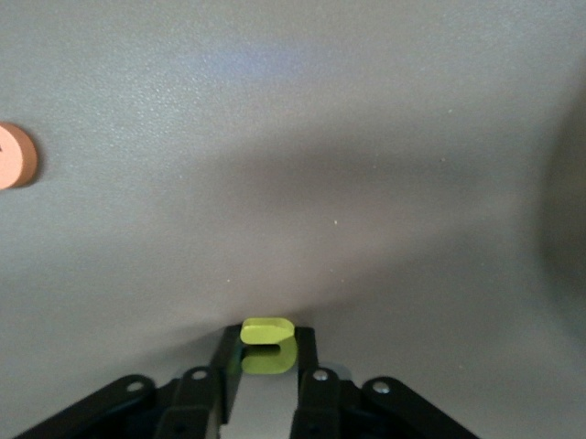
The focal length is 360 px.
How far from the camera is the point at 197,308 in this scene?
154mm

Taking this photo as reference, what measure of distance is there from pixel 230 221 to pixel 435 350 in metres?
0.109

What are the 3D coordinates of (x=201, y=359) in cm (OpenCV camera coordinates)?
(-4.2, 6.3, 16.0)

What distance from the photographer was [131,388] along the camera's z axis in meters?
0.108

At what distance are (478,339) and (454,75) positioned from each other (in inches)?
4.54

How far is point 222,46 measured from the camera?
5.19 inches

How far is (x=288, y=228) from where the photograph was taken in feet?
0.484

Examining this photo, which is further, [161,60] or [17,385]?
[17,385]

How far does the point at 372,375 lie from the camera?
0.163 m

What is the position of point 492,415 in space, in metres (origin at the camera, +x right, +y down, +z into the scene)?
(0.095, 0.094, 0.169)

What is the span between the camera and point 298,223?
14.7cm

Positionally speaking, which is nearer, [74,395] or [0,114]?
[0,114]

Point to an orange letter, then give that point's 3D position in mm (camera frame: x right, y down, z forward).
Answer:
[14,155], at (-104, -24, 129)

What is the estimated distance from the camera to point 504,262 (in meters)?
0.152

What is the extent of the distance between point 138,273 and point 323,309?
0.081 metres

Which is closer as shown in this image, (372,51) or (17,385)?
(372,51)

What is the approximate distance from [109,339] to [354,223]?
120mm

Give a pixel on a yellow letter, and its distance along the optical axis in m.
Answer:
(268, 347), 0.155 m

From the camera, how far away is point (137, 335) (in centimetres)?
15.7
